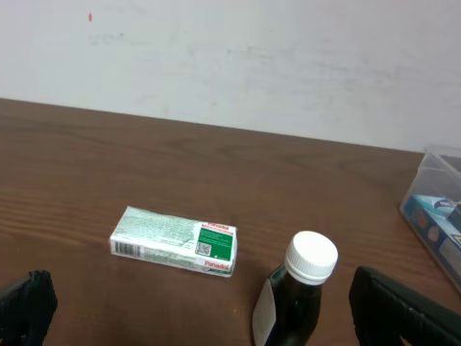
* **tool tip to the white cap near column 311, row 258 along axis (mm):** 80
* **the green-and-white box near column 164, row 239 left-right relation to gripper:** left
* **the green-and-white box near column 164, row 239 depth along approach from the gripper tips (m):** 0.174
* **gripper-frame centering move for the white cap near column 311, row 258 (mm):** right 72; down 60
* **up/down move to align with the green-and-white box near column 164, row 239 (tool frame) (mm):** down 119
